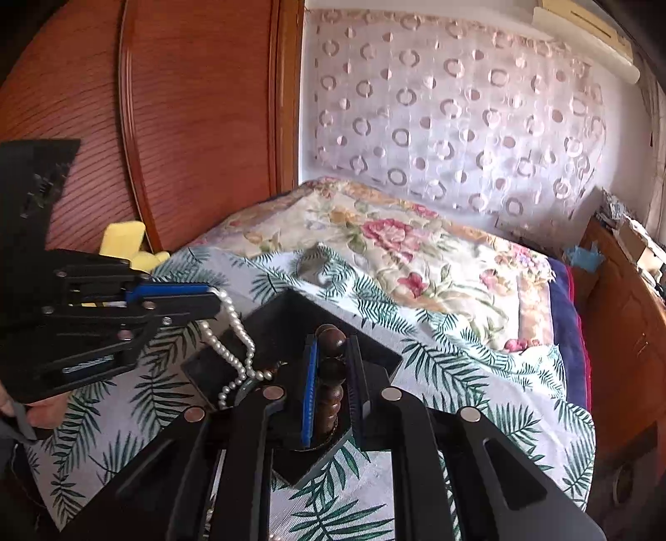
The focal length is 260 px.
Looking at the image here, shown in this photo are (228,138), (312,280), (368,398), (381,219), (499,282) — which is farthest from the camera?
(381,219)

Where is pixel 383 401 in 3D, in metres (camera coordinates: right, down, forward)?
(0.017, 0.039, 0.076)

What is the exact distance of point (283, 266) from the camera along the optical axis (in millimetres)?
781

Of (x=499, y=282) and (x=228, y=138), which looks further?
(x=228, y=138)

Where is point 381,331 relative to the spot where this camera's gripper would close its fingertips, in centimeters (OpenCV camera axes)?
(5.2, 1.7, 14.1)

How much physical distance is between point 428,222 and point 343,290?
68.1cm

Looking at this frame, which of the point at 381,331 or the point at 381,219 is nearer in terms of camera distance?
the point at 381,331

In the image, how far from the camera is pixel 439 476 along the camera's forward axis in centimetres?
4.5

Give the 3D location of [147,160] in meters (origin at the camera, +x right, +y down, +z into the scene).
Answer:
(-0.609, -0.398, 0.615)

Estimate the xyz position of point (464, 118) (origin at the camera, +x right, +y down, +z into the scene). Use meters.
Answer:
(0.909, -1.112, 1.318)

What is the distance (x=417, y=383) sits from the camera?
0.750ft

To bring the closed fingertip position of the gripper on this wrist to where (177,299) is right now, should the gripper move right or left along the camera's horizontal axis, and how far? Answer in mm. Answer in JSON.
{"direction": "left", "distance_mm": 89}

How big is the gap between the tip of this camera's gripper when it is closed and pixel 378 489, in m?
0.136

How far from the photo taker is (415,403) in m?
0.074

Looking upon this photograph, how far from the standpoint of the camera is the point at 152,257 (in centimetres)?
56.8

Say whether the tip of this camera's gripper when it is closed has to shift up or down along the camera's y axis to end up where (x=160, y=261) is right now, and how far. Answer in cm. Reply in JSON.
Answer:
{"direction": "up", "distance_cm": 9.6}

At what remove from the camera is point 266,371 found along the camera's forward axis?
0.217 meters

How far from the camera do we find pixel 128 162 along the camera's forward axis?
1.807 feet

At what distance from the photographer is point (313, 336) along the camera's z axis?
120 mm

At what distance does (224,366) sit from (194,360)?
0.102 ft

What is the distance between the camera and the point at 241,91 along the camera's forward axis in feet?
2.655

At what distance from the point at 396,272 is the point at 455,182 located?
50.52 inches

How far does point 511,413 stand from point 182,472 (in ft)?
0.933

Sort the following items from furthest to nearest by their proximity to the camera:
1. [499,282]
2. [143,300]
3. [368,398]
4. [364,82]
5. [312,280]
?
[364,82], [499,282], [312,280], [143,300], [368,398]

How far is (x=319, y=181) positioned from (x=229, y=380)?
1260 mm

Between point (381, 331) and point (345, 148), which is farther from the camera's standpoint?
point (345, 148)

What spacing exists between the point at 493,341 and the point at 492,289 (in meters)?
0.256
